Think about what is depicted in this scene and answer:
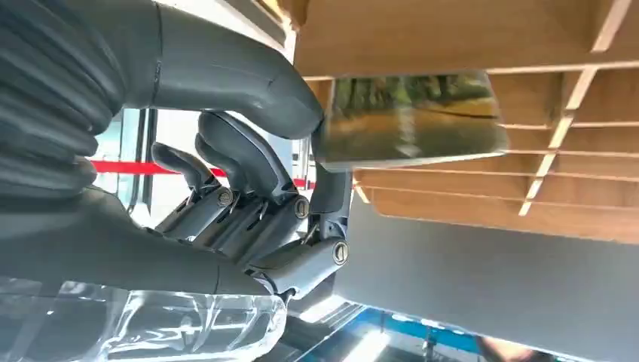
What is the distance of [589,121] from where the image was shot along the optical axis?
4.72 inches

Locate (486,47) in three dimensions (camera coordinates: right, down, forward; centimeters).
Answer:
(5.5, -4.5, 10.6)

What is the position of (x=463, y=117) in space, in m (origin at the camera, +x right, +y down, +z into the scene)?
(0.046, -0.021, 0.103)

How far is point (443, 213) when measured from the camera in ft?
0.73

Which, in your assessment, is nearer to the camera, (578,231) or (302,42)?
(302,42)

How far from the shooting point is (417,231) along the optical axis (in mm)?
338

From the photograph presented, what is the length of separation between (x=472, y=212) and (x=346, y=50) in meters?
0.15

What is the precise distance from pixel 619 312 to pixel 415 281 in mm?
155

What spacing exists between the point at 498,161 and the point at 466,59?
78 millimetres

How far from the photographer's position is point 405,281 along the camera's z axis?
323 millimetres

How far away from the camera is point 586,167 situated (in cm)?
15.0

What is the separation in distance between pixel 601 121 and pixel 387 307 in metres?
0.25

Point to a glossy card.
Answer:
(411, 118)

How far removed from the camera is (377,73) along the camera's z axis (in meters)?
0.12

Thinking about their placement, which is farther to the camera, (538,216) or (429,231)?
(429,231)

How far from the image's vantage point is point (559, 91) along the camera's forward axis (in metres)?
0.13

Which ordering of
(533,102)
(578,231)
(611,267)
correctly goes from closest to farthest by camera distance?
1. (533,102)
2. (578,231)
3. (611,267)

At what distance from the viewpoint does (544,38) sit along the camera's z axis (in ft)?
0.33
